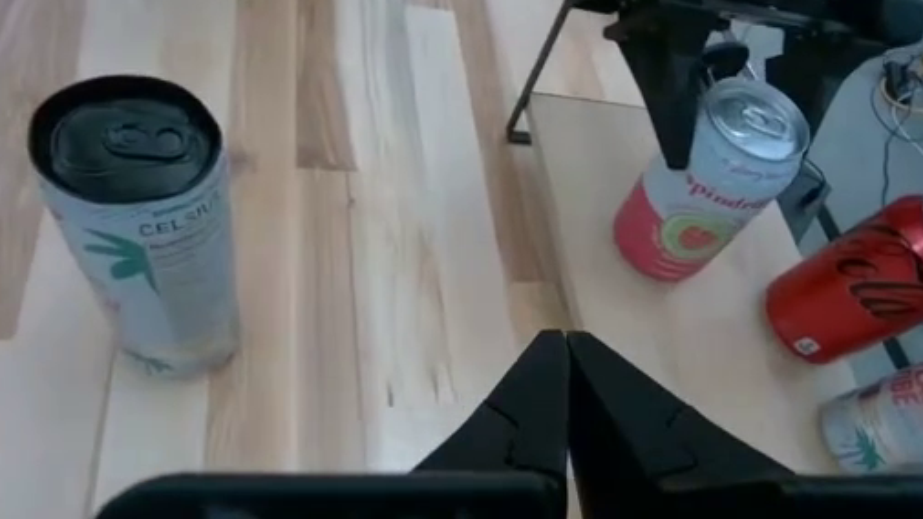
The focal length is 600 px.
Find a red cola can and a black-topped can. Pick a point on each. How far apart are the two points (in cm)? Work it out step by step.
Red cola can: at (918, 260), depth ≈ 30.3 cm
Black-topped can: at (127, 150), depth ≈ 18.8 cm
Difference in the image plane ≈ 33.5 cm
Depth difference = 30.3 - 18.8 = 11.5 cm
Straight-line distance = √(difference in the image plane² + depth difference²) = √(33.5² + 11.5²) = 35.4 cm
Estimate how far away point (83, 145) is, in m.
0.184
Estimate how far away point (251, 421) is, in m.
0.304
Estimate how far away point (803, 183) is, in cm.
100.6
